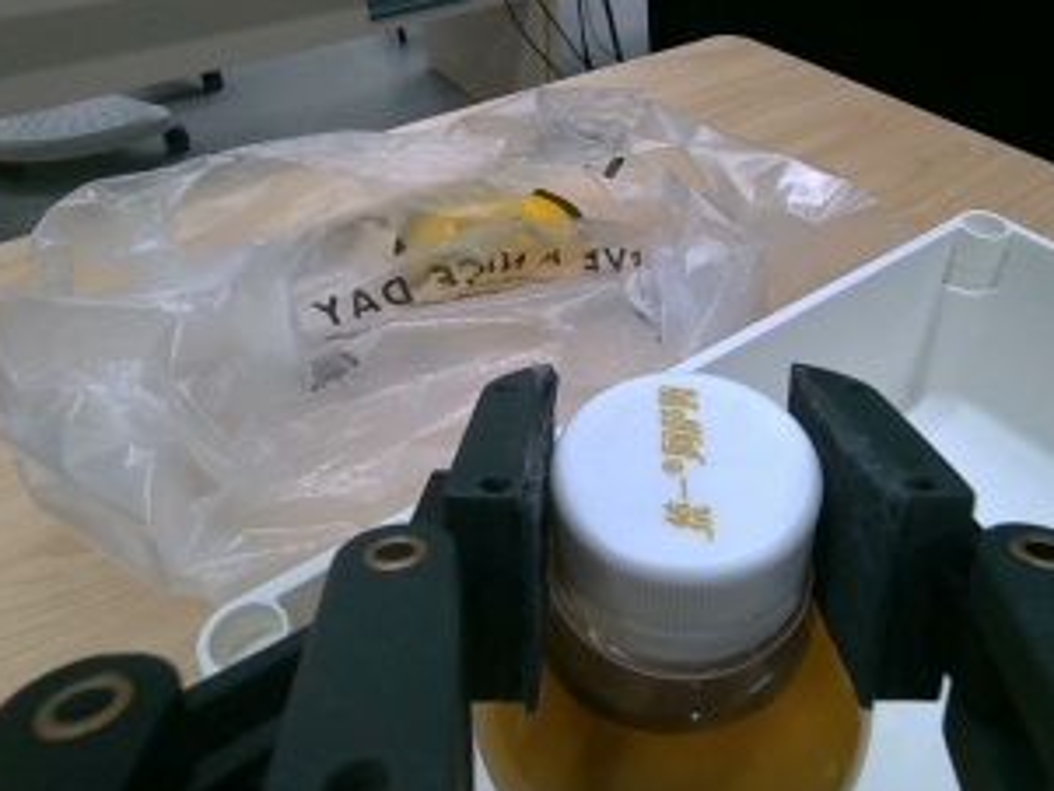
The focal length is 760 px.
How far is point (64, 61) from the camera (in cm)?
115.8
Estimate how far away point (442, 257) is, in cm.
35.5
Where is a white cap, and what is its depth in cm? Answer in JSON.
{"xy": [688, 484], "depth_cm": 8.4}
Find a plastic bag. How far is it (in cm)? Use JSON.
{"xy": [267, 313], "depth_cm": 27.9}
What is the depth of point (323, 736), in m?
0.049
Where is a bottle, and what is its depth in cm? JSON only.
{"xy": [698, 691], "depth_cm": 8.3}
